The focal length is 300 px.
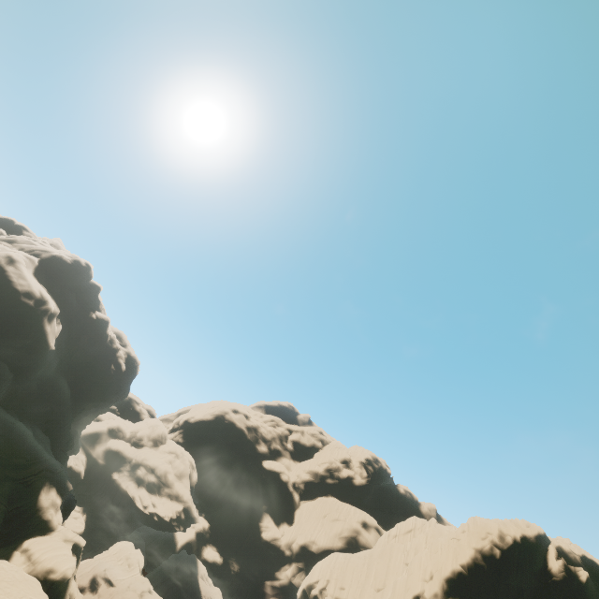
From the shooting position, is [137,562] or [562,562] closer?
[562,562]

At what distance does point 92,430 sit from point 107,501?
697 inches

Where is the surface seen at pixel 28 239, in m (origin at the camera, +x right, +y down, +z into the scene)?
(-46.73, -10.41, 51.66)

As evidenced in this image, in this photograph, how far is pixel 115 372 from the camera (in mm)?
58531

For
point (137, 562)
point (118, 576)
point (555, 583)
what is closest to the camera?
point (555, 583)

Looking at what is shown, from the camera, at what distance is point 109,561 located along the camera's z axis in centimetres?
4794

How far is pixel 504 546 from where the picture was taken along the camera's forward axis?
37219 millimetres

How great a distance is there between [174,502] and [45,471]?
1577 inches

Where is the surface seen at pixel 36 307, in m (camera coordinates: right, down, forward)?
(-33.39, 1.01, 38.09)

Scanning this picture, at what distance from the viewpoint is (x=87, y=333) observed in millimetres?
54156

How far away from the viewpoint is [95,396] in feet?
176

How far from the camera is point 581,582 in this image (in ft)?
113

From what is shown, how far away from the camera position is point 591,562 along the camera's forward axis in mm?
38750

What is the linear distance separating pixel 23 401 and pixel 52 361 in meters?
5.97

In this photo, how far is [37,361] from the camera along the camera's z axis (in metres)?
40.1

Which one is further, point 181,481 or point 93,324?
point 181,481

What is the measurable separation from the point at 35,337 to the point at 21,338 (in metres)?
2.01

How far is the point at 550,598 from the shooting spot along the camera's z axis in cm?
3353

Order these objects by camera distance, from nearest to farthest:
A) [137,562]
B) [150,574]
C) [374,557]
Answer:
[137,562], [374,557], [150,574]

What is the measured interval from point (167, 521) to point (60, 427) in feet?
106

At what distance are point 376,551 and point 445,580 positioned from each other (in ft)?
80.9

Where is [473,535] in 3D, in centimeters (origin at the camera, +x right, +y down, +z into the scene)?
(2281, 3104, 3934)

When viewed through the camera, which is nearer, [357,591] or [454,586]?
[454,586]
